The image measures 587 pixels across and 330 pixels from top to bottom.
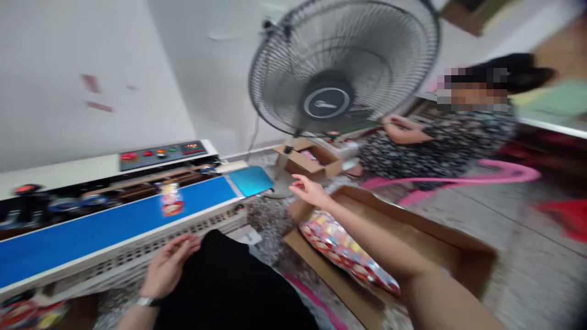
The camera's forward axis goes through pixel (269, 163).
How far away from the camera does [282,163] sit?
35.94 inches

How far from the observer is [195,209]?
457 mm

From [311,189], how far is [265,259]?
65.5 cm

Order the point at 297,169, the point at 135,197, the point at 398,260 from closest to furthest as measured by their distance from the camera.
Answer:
1. the point at 398,260
2. the point at 135,197
3. the point at 297,169

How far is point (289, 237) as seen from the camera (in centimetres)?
54.2

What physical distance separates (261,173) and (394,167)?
0.920 metres

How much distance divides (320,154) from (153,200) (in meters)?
1.010

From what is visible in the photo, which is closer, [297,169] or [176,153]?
[176,153]

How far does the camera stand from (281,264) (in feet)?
2.368

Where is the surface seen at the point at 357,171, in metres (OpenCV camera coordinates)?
(0.705, 0.081, 1.153)

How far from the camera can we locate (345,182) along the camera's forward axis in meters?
1.215

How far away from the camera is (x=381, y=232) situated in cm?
28.2

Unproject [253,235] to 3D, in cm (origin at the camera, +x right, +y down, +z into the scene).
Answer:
(-7.8, 48.7, 73.9)

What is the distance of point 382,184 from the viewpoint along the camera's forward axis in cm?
107.3

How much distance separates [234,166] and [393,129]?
1083mm

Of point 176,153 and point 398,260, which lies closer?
point 398,260

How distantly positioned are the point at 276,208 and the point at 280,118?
736mm

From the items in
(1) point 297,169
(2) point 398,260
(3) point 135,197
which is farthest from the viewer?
(1) point 297,169

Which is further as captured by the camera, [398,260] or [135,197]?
[135,197]

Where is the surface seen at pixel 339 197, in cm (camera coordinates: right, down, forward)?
(33.9, 21.5, 70.0)

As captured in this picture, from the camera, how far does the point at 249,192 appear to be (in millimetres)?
524

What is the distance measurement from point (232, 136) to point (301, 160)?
47.0cm

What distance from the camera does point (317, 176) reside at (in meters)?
0.916
